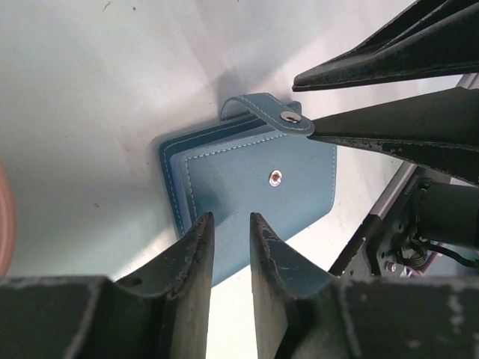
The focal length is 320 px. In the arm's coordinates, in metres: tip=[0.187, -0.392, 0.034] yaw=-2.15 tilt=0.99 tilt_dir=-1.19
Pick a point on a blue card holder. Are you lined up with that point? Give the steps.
Blue card holder: at (220, 160)
Going straight down, the gripper lands at: (220, 216)
Offset right in the picture ≈ -0.002 m
Offset up in the picture ≈ 0.027 m
Picture right, in the arm's axes = (cos(yaw), sin(yaw)) = (cos(-2.15), sin(-2.15)) = (-0.547, -0.837)
Picture up, in the arm's axes = (-sin(yaw), cos(yaw)) = (0.837, -0.547)
Move = offset right * picture right + offset up * picture up = -0.002 * (-0.547, -0.837) + 0.027 * (0.837, -0.547) = (0.024, -0.013) m
Target = tip + move = (0.187, -0.392) + (0.024, -0.013) = (0.211, -0.405) m
Length of the move = sqrt(0.024^2 + (-0.013)^2) = 0.027 m
Lined up (within 0.02 m)? 0.027 >= 0.02, so no
